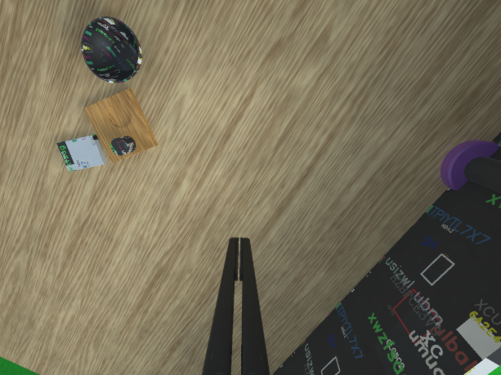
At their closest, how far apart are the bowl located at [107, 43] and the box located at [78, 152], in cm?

10.6 cm

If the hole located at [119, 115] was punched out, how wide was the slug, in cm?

4.1 cm

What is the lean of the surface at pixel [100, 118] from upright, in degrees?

90°

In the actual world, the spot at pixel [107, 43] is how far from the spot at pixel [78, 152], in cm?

19.3 cm

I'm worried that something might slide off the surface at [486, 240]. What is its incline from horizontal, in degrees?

90°

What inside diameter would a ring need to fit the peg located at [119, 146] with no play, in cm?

2.9 cm

